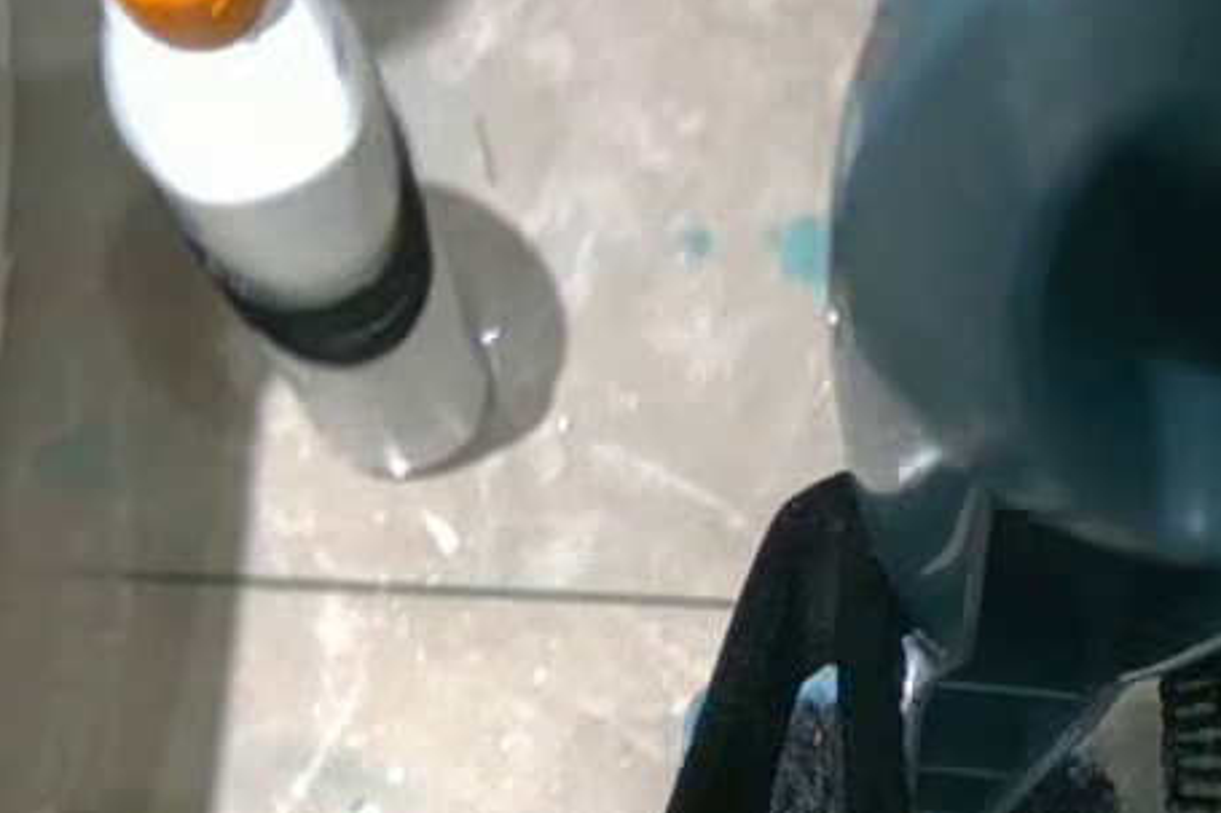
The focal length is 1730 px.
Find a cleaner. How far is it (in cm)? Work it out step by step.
Position in the image: (242, 76)
Edges: (175, 214), (388, 107)
Span in the image = sqrt((388 - 175)^2 + (214 - 107)^2) = 238 px
Real span ≈ 5.3 cm
Distance = focal length * real span / span in the image = 1730 * 5.3 / 238 = 38.5 cm
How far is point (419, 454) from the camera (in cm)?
57.0
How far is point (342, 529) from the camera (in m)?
0.59
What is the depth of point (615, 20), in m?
0.63
